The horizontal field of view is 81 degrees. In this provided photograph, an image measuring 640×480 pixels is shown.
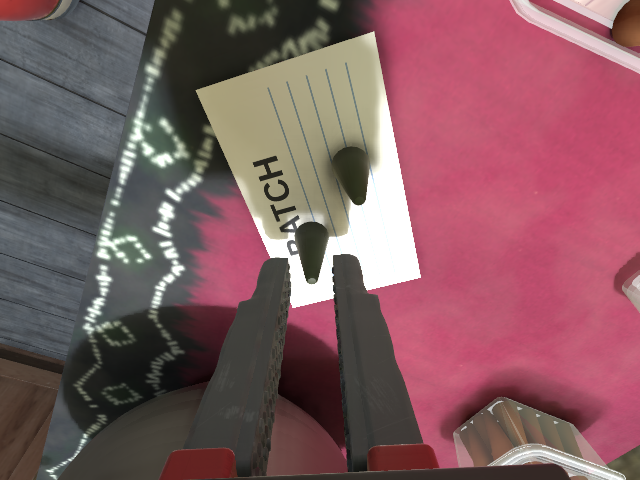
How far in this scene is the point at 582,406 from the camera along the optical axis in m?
0.286

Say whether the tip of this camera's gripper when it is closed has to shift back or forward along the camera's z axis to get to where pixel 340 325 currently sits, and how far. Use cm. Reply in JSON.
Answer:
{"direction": "back", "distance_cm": 5.5}

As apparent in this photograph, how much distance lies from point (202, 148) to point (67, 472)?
17.0 centimetres

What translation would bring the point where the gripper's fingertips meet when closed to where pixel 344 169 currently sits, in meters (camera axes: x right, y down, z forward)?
(0.014, -0.044, -0.008)

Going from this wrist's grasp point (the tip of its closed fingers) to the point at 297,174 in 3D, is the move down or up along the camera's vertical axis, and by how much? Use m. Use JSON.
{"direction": "up", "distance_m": 0.046}

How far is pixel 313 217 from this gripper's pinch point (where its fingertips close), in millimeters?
35

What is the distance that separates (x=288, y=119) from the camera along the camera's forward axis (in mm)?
165

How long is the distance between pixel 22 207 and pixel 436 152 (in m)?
1.211

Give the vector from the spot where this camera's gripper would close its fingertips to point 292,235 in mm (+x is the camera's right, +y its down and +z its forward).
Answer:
(-11, -17, 29)

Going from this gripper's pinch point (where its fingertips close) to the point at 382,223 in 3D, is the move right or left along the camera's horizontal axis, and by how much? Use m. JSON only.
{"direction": "right", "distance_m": 0.036}

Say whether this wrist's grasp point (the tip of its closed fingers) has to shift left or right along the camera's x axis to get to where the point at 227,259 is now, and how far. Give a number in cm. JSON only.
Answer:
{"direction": "left", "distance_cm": 4.7}

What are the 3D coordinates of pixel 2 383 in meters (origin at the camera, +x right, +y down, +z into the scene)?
(-0.999, 0.451, 1.188)

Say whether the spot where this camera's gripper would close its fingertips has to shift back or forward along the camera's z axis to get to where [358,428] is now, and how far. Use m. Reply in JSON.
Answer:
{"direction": "back", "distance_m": 0.090}

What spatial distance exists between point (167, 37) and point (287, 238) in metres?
0.102

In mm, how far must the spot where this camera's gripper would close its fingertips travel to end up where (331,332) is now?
84

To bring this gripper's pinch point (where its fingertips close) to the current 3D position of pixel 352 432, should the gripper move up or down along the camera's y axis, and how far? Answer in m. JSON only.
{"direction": "down", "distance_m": 0.024}

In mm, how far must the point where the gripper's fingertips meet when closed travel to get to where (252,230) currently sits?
47

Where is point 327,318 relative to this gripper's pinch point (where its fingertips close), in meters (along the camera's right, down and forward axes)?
(0.008, 0.034, 0.064)

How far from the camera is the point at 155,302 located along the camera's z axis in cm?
22.2

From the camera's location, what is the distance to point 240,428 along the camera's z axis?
0.079 metres
